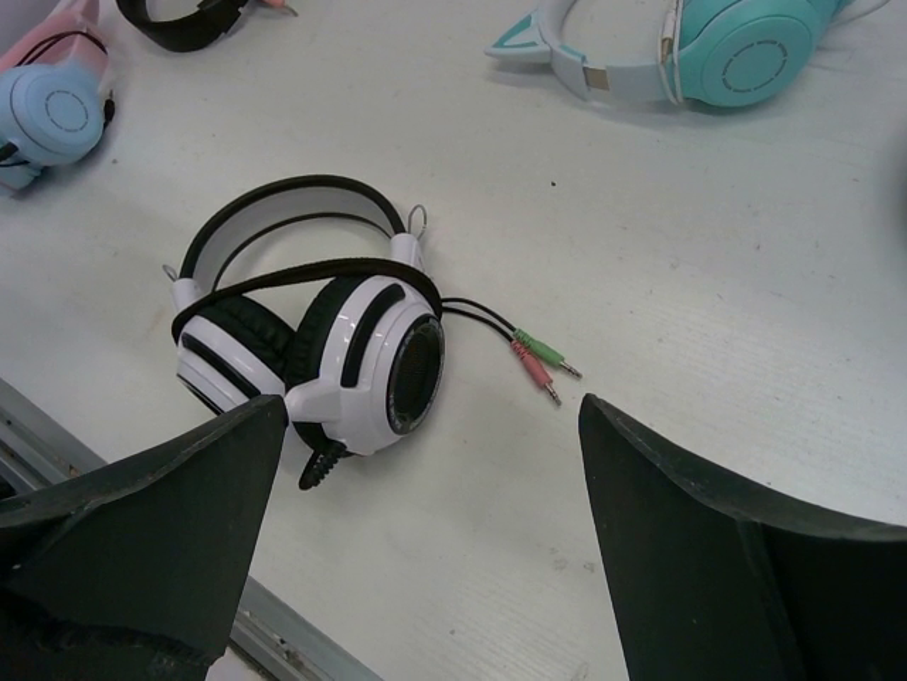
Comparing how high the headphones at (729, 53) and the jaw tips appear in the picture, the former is higher.
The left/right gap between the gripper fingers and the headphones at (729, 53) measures 15.9 cm to the right.
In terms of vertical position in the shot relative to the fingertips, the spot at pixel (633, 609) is further down.
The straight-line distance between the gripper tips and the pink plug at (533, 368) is 18.9 cm.
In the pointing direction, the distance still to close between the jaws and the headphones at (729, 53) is 24.3 cm.
